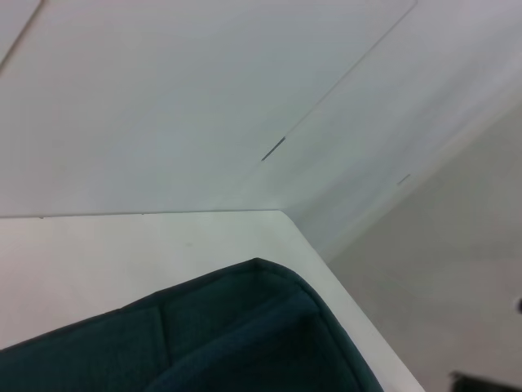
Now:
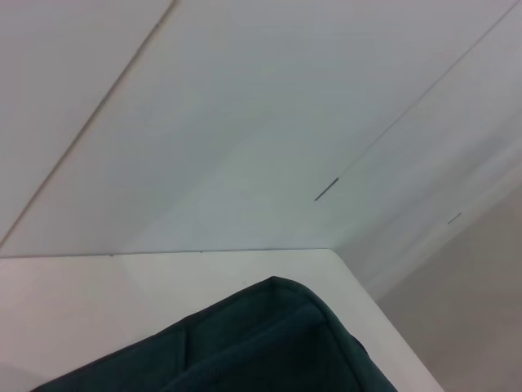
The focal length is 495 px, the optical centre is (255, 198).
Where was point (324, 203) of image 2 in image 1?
[271, 164]
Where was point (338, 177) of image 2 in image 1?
[284, 137]
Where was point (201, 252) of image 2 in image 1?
[143, 215]
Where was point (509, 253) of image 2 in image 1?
[454, 213]
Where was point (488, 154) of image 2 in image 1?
[434, 116]
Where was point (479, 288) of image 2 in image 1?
[426, 247]
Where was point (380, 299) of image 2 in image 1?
[332, 259]
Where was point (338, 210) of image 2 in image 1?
[285, 171]
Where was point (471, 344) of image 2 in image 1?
[417, 300]
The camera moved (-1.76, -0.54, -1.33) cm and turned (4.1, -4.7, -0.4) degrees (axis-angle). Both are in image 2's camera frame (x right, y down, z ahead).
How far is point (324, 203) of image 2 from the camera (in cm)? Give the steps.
Same point in image 1: (271, 164)
Lens distortion: small
Corrected for the turn = (271, 164) rotated by (-4.1, 4.7, 0.4) degrees = (312, 200)
Disparity in x = 312 - 324 = -12 px
Pixels from centre = 312 - 255 = 57 px
Depth = (focal length × move right - pixels from centre × move ahead) / disparity = (495 × (-1.76) - 57 × (-1.33)) / (-12) = (-871.2 - (-75.81)) / (-12) = -795.39 / (-12) = 66.3 cm
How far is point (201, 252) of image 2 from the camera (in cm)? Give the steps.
Same point in image 1: (143, 215)
Lens distortion: small
Corrected for the turn = (143, 215) rotated by (-4.1, 4.7, 0.4) degrees = (184, 249)
Disparity in x = 184 - 201 = -17 px
Pixels from centre = 184 - 255 = -71 px
Depth = (focal length × move right - pixels from centre × move ahead) / disparity = (495 × (-1.76) - (-71) × (-1.33)) / (-17) = (-871.2 - 94.43) / (-17) = -965.63 / (-17) = 56.8 cm
